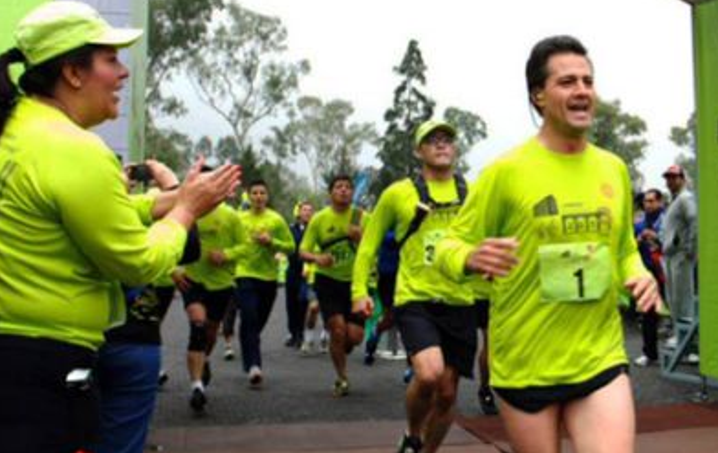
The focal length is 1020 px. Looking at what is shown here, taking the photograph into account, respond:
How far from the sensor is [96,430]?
2.82 m

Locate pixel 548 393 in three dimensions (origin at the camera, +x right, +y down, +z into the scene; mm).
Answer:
(668, 589, 3542)

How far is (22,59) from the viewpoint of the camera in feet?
9.66

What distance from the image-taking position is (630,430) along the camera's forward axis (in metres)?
3.47

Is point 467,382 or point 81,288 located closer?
point 81,288

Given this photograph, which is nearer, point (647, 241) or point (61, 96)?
point (61, 96)

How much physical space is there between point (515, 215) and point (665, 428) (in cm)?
494

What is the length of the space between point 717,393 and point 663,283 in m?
3.69

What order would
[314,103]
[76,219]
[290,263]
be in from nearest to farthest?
[76,219] → [290,263] → [314,103]

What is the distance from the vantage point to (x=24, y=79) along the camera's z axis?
9.66ft

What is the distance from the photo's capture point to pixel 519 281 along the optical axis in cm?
373

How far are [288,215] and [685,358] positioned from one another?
6451 cm

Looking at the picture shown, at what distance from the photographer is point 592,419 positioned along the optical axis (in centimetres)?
348

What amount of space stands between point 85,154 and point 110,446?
60.2 inches

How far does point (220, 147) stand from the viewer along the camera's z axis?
62.7 metres

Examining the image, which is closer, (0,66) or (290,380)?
(0,66)

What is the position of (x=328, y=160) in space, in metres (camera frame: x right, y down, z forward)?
(-2.21, -4.94, 77.61)

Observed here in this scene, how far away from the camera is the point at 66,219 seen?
2648 millimetres

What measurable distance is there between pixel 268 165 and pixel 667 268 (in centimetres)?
5769

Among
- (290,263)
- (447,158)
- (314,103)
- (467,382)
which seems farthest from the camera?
(314,103)

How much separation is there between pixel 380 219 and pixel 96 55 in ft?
14.0

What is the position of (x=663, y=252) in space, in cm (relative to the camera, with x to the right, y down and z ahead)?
(374, 31, 1222)

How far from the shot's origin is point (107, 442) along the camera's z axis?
3832mm
